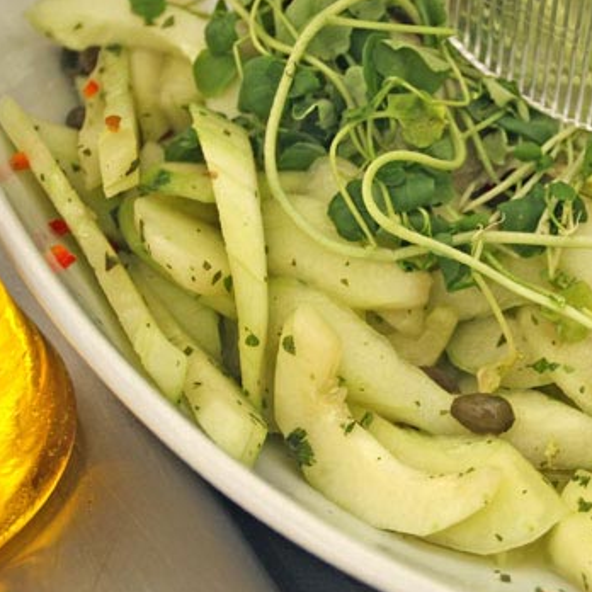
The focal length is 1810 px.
lens-to-microgreen leaf at (410, 63) distance	15 inches
camera depth of the green salad	14 inches
distance from camera to the point at (359, 318)	14 inches
